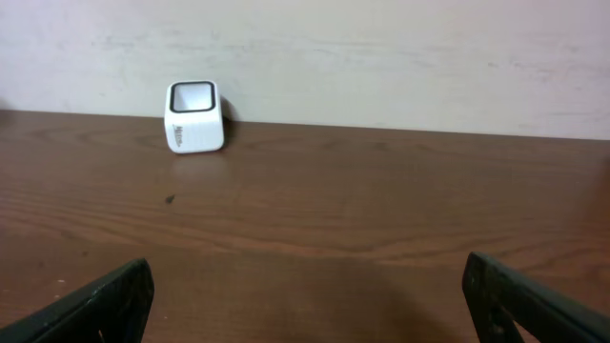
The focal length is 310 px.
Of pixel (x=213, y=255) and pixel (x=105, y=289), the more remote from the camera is pixel (x=213, y=255).
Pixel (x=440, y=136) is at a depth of 0.568 metres.
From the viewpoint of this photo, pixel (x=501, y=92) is 0.534 metres away.
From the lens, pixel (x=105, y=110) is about 0.621 metres away.
